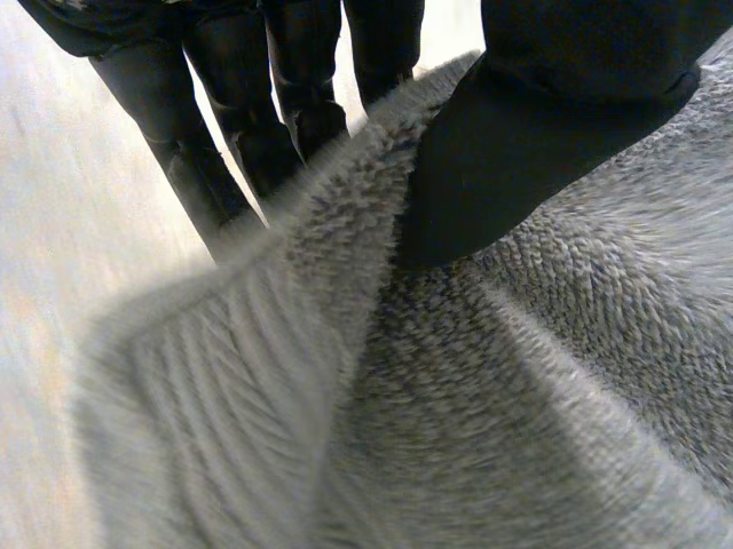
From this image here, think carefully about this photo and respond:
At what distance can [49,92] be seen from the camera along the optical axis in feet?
1.93

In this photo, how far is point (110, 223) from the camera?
571mm

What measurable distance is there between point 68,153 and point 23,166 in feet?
0.17

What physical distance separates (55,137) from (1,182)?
8.4 cm

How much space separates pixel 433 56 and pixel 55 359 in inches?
27.12

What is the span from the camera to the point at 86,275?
547 mm

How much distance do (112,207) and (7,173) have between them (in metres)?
0.12

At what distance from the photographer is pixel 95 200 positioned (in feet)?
1.88

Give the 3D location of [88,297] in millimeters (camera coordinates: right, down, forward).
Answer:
(-337, 24, 540)

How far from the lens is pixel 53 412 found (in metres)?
0.48

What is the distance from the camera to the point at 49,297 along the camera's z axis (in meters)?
0.53

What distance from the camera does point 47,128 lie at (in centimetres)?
57.7

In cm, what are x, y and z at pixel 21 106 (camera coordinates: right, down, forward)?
(-44.6, -22.1, 57.4)

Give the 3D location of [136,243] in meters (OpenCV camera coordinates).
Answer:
(-0.296, -0.045, 0.574)

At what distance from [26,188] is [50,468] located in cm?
33.6

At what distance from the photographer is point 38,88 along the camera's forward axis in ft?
1.91

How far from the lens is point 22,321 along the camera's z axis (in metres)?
0.51
